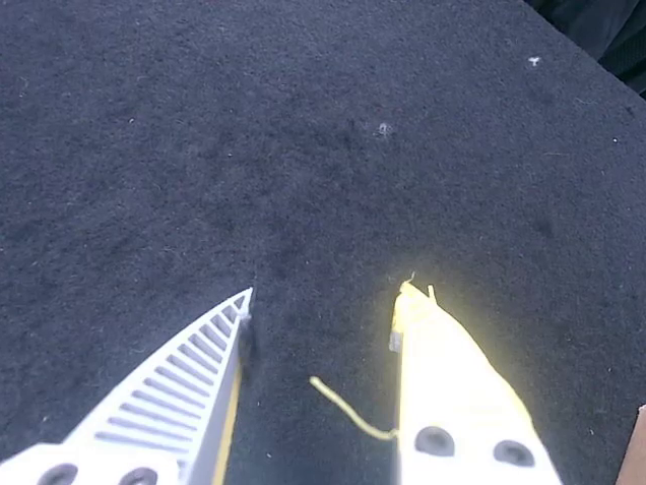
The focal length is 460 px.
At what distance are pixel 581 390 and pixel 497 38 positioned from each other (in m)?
0.235

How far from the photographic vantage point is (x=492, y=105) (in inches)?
11.28

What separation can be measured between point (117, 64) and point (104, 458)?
0.637ft

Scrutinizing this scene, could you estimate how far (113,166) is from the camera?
190 mm

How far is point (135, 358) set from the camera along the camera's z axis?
160 mm

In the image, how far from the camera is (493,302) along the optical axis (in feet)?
0.721

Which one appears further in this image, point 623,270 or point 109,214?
point 623,270

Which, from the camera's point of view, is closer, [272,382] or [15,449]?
[15,449]

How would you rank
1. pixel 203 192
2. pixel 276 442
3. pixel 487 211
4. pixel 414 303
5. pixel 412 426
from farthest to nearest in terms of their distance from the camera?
pixel 487 211 → pixel 203 192 → pixel 276 442 → pixel 414 303 → pixel 412 426

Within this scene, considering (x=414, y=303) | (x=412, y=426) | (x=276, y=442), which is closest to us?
(x=412, y=426)

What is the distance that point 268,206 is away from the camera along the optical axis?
0.204 meters

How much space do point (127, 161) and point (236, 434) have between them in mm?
118

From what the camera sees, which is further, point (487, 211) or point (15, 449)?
point (487, 211)

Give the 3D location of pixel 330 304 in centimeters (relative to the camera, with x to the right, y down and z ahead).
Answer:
(0.3, 2.6, 19.2)

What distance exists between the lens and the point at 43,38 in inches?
8.16

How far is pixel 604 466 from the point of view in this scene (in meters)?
0.200

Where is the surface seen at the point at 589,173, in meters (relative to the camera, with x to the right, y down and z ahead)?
(0.162, -0.042, 0.287)

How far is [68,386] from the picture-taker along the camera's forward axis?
0.150 meters

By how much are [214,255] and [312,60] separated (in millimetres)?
132

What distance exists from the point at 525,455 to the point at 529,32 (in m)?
0.342

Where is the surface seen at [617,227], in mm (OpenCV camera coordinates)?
(169, -9, 272)

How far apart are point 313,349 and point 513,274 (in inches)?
4.43

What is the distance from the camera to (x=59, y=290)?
0.533ft
